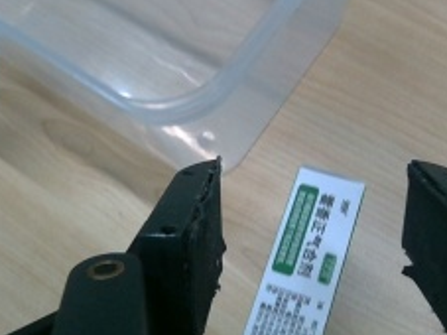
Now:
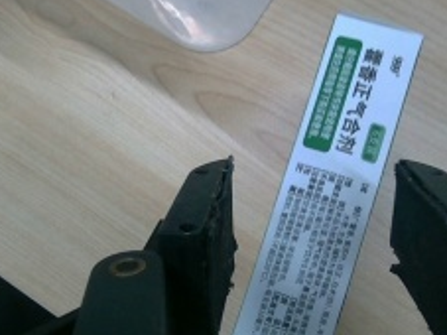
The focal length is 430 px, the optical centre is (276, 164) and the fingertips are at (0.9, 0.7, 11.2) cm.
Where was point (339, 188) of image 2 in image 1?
[300, 305]
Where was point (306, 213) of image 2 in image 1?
[273, 326]
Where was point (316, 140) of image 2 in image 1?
[282, 266]
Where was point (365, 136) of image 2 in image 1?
[320, 263]
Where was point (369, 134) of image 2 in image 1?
[324, 262]
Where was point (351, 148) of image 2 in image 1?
[309, 273]
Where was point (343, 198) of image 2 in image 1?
[303, 313]
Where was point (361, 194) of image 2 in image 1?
[317, 310]
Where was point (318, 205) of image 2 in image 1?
[282, 320]
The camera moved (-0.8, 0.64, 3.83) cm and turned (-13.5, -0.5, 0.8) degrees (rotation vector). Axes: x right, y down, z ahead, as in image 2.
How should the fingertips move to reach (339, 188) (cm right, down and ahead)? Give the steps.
Same point in image 1: (300, 305)
Lens distortion: small
With the camera's turn undone = (300, 305) rotated by (13.5, 0.5, -0.8) degrees = (304, 199)
Parallax in x = 304 − 339 = -35 px
Pixels from centre = 304 − 276 = 28 px
Depth = (focal length × move right − pixels from centre × move ahead) ÷ parallax = (430 × (-0.8) − 28 × 3.83) ÷ (-35) = (-344 − 107.24) ÷ (-35) = -451.24 ÷ (-35) = 12.9 cm
Right of the camera = (x − centre x) × depth ÷ focal length = (339 − 276) × 12.9 ÷ 430 = 1.9 cm
Down from the camera = (y − centre y) × depth ÷ focal length = (188 − 164) × 12.9 ÷ 430 = 0.7 cm
From the fingertips = (right, down, depth) − fingertips = (1.9, 0.7, 12.9) − (0.9, 0.7, 11.2) = (1.0, 0.0, 1.7) cm
Between the fingers? no
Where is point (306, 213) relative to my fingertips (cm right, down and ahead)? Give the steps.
Same point in image 1: (273, 326)
Lens distortion: small
With the camera's turn undone = (273, 326) rotated by (13.5, 0.5, -0.8) degrees = (278, 218)
Parallax in x = 278 − 306 = -28 px
Pixels from centre = 278 − 276 = 2 px
Depth = (focal length × move right − pixels from centre × move ahead) ÷ parallax = (430 × (-0.8) − 2 × 3.83) ÷ (-28) = (-344 − 7.66) ÷ (-28) = -351.66 ÷ (-28) = 12.6 cm
Right of the camera = (x − centre x) × depth ÷ focal length = (306 − 276) × 12.6 ÷ 430 = 0.9 cm
Down from the camera = (y − centre y) × depth ÷ focal length = (213 − 164) × 12.6 ÷ 430 = 1.4 cm
From the fingertips = (right, down, depth) − fingertips = (0.9, 1.4, 12.6) − (0.9, 0.7, 11.2) = (0.0, 0.7, 1.4) cm
Between the fingers? maybe
